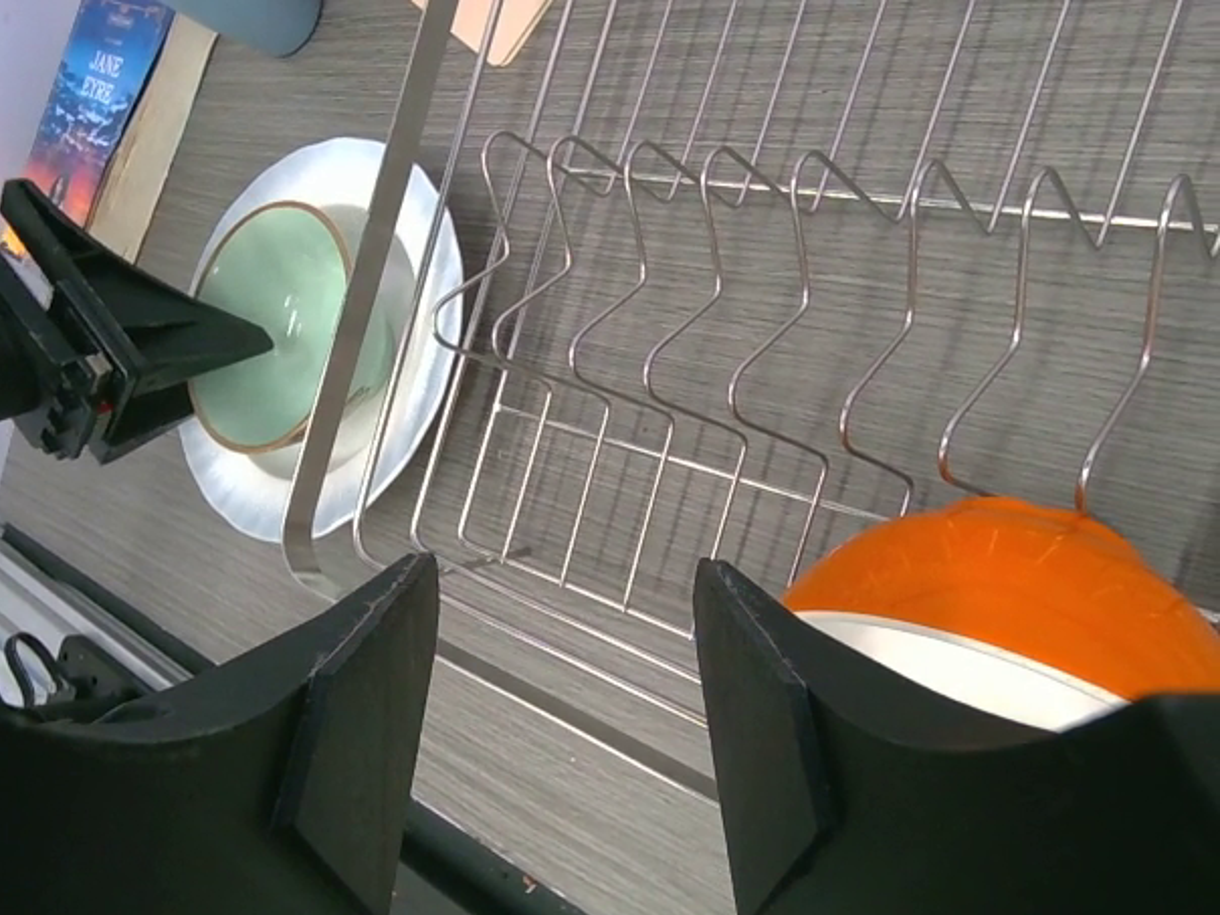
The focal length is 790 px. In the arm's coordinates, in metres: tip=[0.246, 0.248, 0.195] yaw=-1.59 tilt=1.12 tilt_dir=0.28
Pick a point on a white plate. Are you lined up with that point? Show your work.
White plate: pixel (324, 176)
Going straight down, the gripper lands at: (814, 597)
Error right in the picture ~ -0.230 m
Error up in the picture ~ 0.217 m
Picture right, in the arm's axes = (cos(yaw), sin(yaw)) = (cos(-1.59), sin(-1.59)) = (-0.019, -1.000)
Picture up, in the arm's axes = (-sin(yaw), cos(yaw)) = (1.000, -0.019)
Move = error right * picture right + error up * picture up = -0.230 * (-0.019, -1.000) + 0.217 * (1.000, -0.019) = (0.221, 0.226) m
Goal = tip + move = (0.246, 0.248) + (0.221, 0.226) = (0.467, 0.474) m
Length of the move = sqrt(0.221**2 + 0.226**2) = 0.316 m
Lined up (within 0.02 m)? 0.316 >= 0.02, so no
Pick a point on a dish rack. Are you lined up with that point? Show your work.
Dish rack: pixel (827, 271)
Going straight down, the gripper lands at: (814, 597)
Error right in the picture ~ 0.012 m
Error up in the picture ~ 0.126 m
Picture right, in the arm's axes = (cos(yaw), sin(yaw)) = (cos(-1.59), sin(-1.59)) = (-0.019, -1.000)
Picture up, in the arm's axes = (-sin(yaw), cos(yaw)) = (1.000, -0.019)
Move = error right * picture right + error up * picture up = 0.012 * (-0.019, -1.000) + 0.126 * (1.000, -0.019) = (0.126, -0.014) m
Goal = tip + move = (0.246, 0.248) + (0.126, -0.014) = (0.372, 0.234) m
Length of the move = sqrt(0.126**2 + (-0.014)**2) = 0.127 m
Lined up (within 0.02 m)? 0.127 >= 0.02, so no
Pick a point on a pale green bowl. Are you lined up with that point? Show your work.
Pale green bowl: pixel (279, 271)
Going straight down, the gripper lands at: (814, 597)
Error right in the picture ~ -0.247 m
Error up in the picture ~ 0.164 m
Picture right, in the arm's axes = (cos(yaw), sin(yaw)) = (cos(-1.59), sin(-1.59)) = (-0.019, -1.000)
Picture up, in the arm's axes = (-sin(yaw), cos(yaw)) = (1.000, -0.019)
Move = error right * picture right + error up * picture up = -0.247 * (-0.019, -1.000) + 0.164 * (1.000, -0.019) = (0.169, 0.244) m
Goal = tip + move = (0.246, 0.248) + (0.169, 0.244) = (0.415, 0.492) m
Length of the move = sqrt(0.169**2 + 0.244**2) = 0.297 m
Lined up (within 0.02 m)? 0.297 >= 0.02, so no
